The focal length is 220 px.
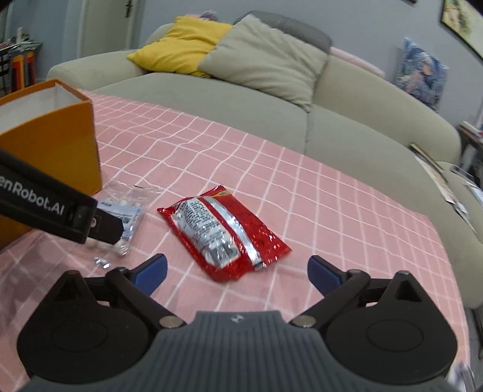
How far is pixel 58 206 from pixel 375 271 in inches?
11.83

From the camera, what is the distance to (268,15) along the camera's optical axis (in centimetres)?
83.1

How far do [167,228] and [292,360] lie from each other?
197 millimetres

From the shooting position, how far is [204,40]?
2.546 ft

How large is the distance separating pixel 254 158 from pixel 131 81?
599 millimetres

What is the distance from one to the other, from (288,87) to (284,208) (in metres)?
0.604

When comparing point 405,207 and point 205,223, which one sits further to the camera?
point 405,207

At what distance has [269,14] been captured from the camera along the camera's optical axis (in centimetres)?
84.2

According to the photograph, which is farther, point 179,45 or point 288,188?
point 179,45

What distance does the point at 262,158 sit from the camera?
1.208 ft

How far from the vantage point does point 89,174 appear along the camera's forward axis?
0.207m

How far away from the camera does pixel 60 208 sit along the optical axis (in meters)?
0.077

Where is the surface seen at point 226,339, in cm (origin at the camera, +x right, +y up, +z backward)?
(-0.3, -3.4, -4.9)

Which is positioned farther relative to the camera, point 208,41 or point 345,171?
point 208,41

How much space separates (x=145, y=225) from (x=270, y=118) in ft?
1.473

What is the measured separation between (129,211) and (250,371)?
201 mm

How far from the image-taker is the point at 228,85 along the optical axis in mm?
690

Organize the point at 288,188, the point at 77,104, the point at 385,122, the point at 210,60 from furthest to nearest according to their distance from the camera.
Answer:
the point at 385,122
the point at 210,60
the point at 288,188
the point at 77,104

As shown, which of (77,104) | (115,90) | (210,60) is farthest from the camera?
(210,60)

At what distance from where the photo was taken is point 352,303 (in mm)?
67

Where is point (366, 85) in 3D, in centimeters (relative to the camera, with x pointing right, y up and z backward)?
(61.0, 56.1, -84.0)

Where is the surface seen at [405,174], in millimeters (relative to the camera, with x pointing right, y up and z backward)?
(476, 82, -512)

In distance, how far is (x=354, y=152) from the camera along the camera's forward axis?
20.52 inches
